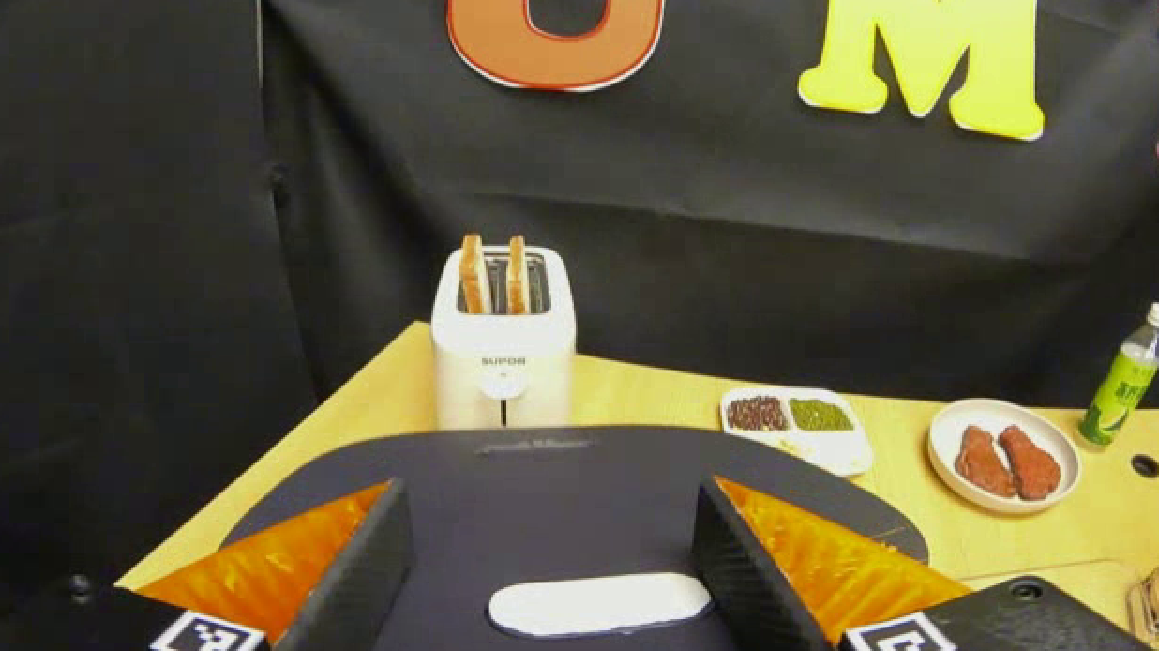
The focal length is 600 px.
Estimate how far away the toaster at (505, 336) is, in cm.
46.8
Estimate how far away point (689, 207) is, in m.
0.718
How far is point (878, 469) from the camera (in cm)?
50.0
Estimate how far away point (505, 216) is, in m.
0.753
